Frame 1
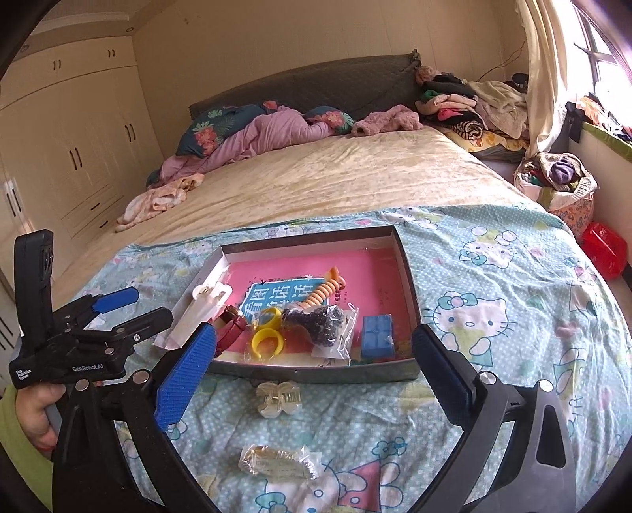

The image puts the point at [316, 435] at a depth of 17.3 cm.
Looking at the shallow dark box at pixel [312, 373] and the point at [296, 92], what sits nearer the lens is the shallow dark box at pixel [312, 373].
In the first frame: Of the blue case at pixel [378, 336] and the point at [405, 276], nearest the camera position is the blue case at pixel [378, 336].
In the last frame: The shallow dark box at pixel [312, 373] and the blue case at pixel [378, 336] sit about 6.9 cm from each other.
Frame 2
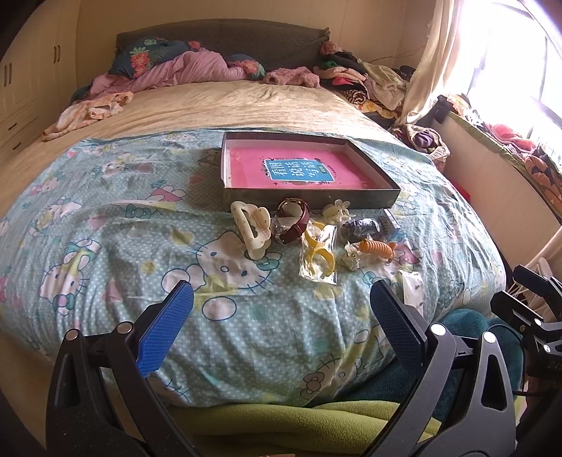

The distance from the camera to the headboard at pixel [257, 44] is 146.4 cm.
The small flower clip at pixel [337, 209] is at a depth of 30.4 cm.
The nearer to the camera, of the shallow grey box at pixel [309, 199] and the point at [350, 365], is the point at [350, 365].
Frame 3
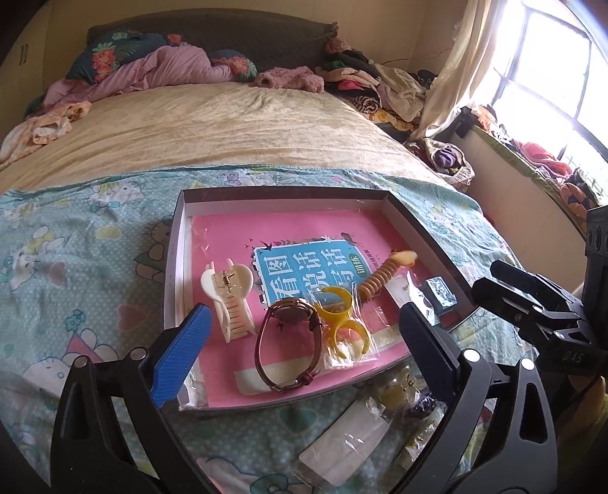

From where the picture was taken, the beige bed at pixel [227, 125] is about 50.8 cm away.
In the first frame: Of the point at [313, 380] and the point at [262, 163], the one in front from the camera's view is the point at [313, 380].
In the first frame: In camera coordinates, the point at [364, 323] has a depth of 22.7 cm.
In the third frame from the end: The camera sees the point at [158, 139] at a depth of 221.2 cm.
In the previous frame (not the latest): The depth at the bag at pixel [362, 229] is 28.7 cm.
